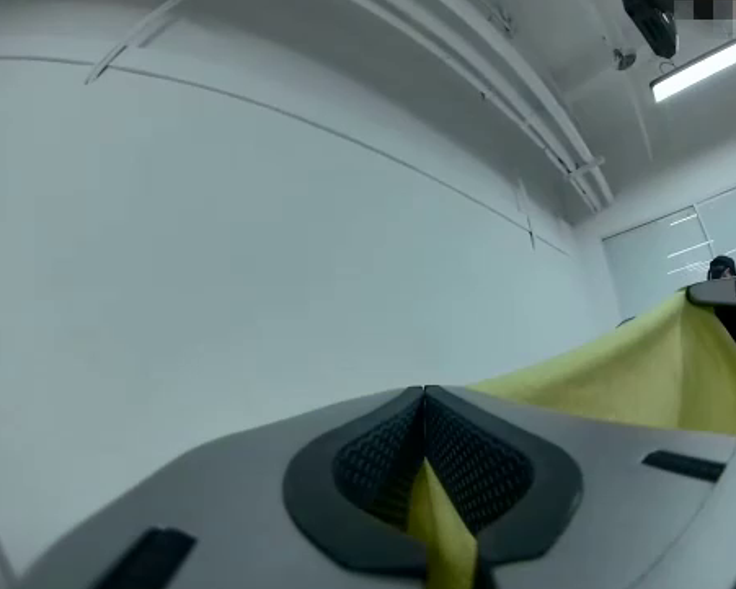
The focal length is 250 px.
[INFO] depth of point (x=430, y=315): 0.875 metres
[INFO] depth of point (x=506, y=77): 0.905 metres
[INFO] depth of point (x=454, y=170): 1.169 metres
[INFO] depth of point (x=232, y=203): 0.629 metres
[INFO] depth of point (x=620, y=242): 1.595 metres
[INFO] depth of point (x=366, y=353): 0.733 metres
